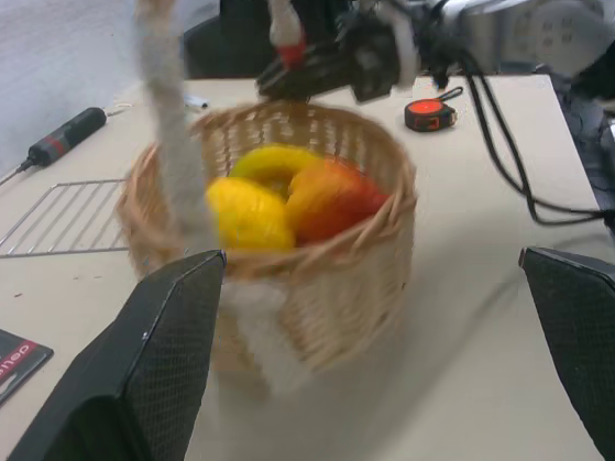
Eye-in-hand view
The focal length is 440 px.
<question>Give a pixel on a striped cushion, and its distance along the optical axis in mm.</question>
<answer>I can't spot any striped cushion.</answer>
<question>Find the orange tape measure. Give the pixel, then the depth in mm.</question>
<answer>(428, 113), 587 mm</answer>
